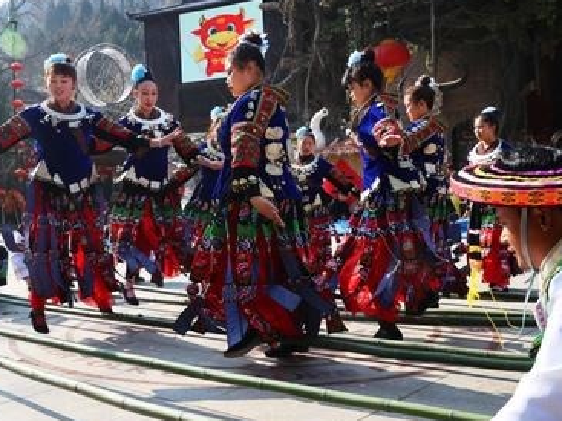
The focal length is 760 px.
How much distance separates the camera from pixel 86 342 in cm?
453

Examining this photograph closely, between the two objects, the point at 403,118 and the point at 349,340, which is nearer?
the point at 349,340

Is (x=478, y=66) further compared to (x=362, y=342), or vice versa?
(x=478, y=66)

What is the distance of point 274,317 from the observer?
12.1 feet

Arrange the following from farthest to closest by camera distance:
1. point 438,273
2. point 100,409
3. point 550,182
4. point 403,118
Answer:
point 403,118 > point 438,273 > point 100,409 > point 550,182

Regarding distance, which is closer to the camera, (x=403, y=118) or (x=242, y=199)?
(x=242, y=199)

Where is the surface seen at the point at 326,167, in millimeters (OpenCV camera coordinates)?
(366, -344, 6160)

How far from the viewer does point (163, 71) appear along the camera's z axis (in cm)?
1866

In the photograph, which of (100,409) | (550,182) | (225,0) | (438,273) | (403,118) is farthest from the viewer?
(225,0)

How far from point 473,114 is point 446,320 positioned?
10.3 meters

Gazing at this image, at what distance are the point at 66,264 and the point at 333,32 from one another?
1011 cm

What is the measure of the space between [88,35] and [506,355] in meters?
34.5

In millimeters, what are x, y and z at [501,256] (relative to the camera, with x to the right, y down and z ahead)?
(1589, 334, 5628)

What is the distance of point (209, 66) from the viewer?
17514mm

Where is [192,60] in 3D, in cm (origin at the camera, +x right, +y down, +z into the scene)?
(-208, -351, 1767)

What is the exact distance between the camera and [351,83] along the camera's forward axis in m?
4.22

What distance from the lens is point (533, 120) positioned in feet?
45.2

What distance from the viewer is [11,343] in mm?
4558

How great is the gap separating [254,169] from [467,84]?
1139 centimetres

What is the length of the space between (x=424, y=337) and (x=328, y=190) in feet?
8.95

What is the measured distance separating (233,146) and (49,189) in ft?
5.46

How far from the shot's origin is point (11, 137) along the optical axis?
437cm

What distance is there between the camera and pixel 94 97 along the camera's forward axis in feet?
55.6
